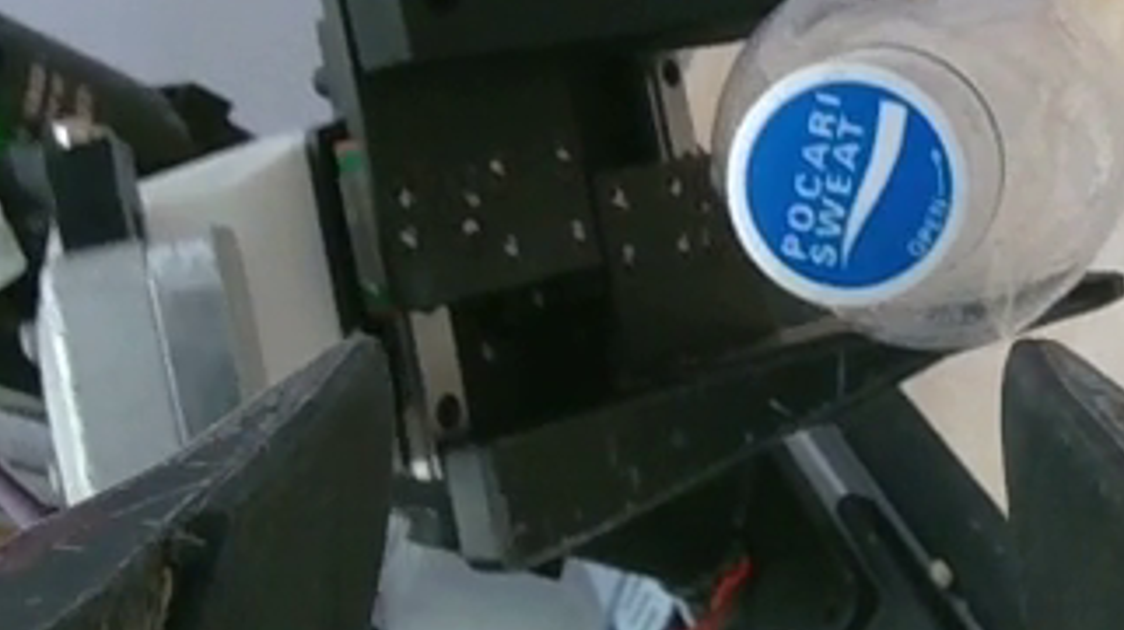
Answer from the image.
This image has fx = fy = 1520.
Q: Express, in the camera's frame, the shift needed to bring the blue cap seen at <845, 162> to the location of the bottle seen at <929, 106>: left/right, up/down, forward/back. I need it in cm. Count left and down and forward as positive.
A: (-1, -1, 0)
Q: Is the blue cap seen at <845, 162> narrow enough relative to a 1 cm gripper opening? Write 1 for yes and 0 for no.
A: 0
